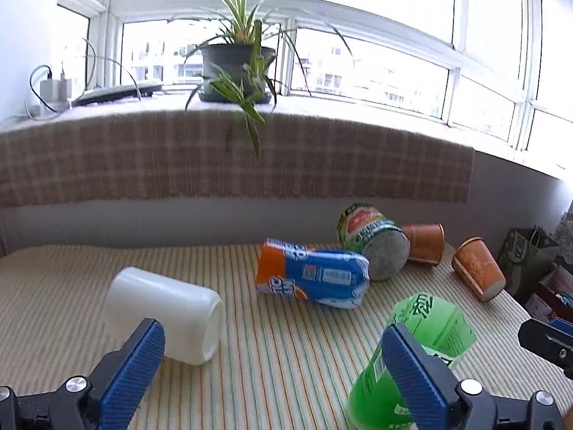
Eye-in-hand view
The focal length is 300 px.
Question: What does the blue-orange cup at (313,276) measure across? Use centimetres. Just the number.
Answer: 6

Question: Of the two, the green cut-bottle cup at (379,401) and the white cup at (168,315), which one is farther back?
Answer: white cup

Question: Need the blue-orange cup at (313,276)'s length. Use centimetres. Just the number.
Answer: 13

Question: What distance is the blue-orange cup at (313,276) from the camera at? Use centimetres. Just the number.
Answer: 32

